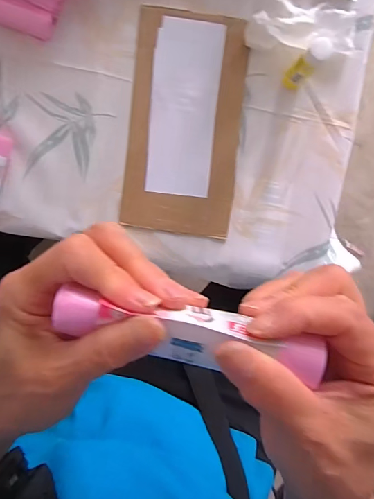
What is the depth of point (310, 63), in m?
0.441
